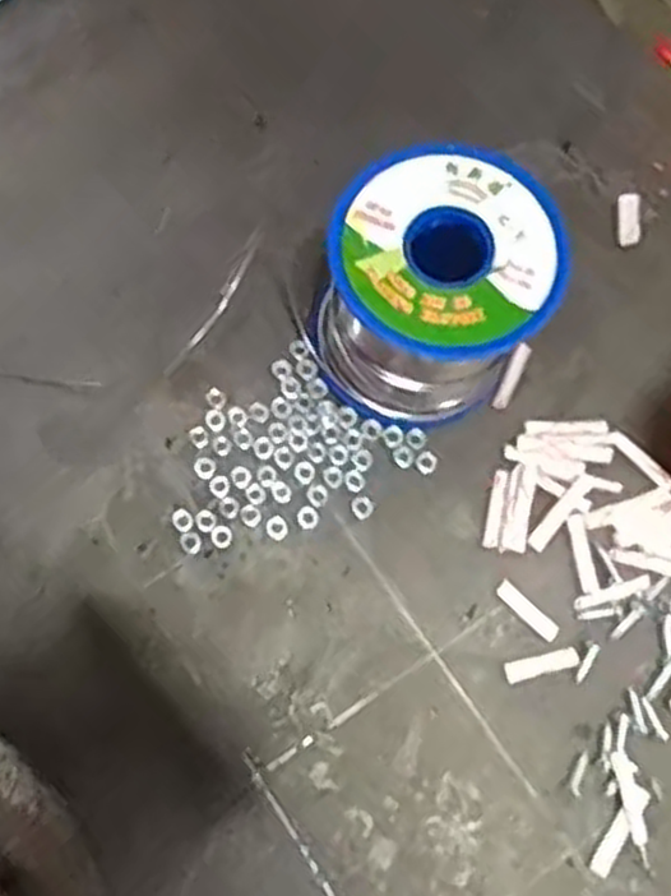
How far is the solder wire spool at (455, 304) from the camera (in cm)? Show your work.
Opposite edges: (432, 143), (432, 427)
Physical size: about 8.8 cm
Apparent size = 427 - 143 = 284 px
Focal length: about 960 px
Depth = focal length * physical size / apparent size = 960 * 8.8 / 284 = 29.7 cm
